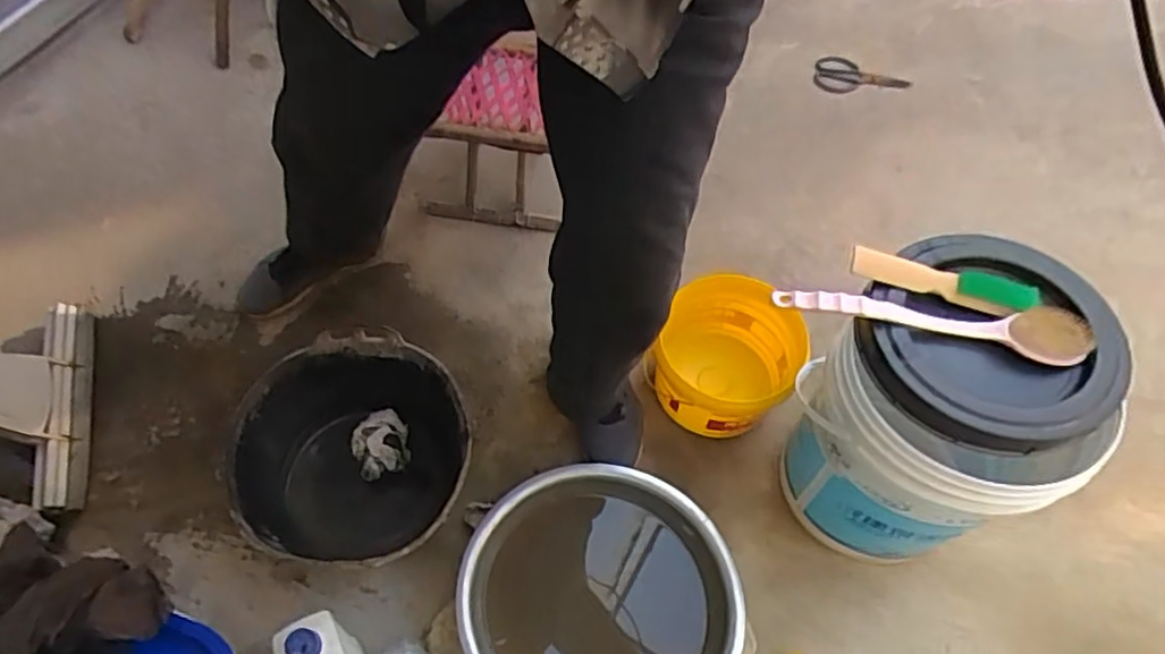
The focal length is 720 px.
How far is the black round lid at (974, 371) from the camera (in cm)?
83.7
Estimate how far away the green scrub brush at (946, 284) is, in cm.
85.9
